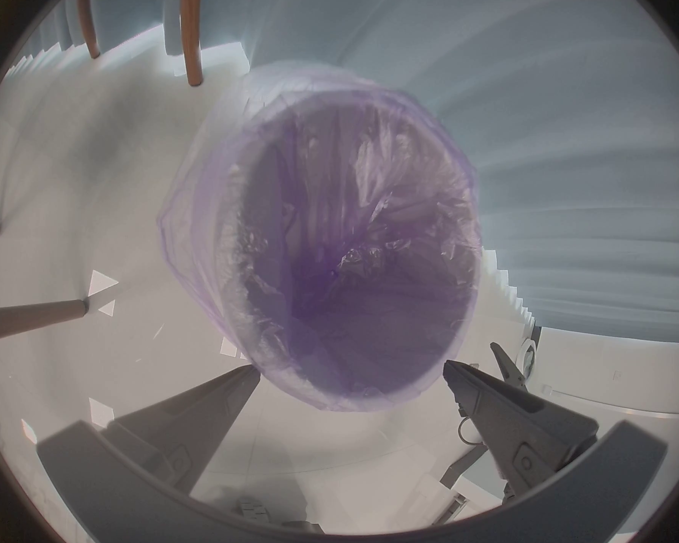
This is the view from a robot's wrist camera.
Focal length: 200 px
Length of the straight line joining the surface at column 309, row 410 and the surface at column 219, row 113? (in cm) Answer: Estimated: 58.8 centimetres.
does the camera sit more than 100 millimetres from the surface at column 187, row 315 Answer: Yes
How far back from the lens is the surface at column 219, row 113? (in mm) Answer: The depth is 254 millimetres.
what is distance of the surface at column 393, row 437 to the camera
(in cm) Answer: It's about 48.3 centimetres away.
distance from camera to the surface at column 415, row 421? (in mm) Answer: 533 millimetres or so.
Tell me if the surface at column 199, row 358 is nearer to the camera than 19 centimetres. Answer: No
